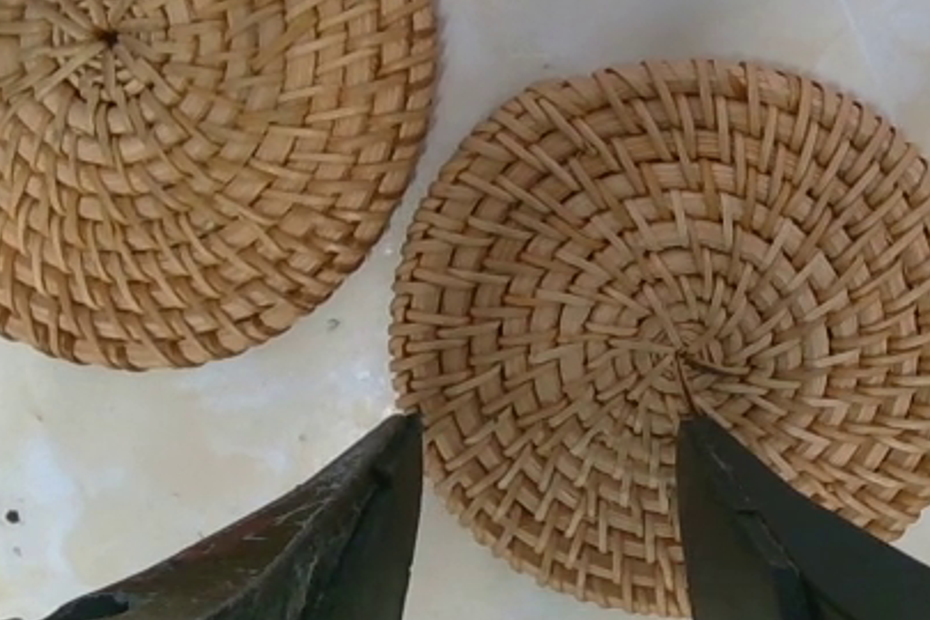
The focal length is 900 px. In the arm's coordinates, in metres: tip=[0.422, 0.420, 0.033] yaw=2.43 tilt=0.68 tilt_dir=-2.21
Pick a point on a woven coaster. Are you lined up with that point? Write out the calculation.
Woven coaster: pixel (136, 42)
Spot straight below the gripper: (551, 410)
Gap right in the image ≈ -0.066 m
Gap up in the image ≈ 0.060 m
Image right, in the arm's axes = (cos(yaw), sin(yaw)) = (cos(2.43), sin(2.43)) = (-0.757, 0.653)
Image up, in the arm's axes = (-sin(yaw), cos(yaw)) = (-0.653, -0.757)
Move = gap right · image right + gap up · image up = -0.066 · (-0.757, 0.653) + 0.060 · (-0.653, -0.757) = (0.011, -0.089) m
Target = tip + move = (0.422, 0.420) + (0.011, -0.089) = (0.433, 0.331) m
Length of the move = √(0.011² + (-0.089)²) = 0.090 m
Lined up (within 0.02 m)? 0.090 ≥ 0.02, so no
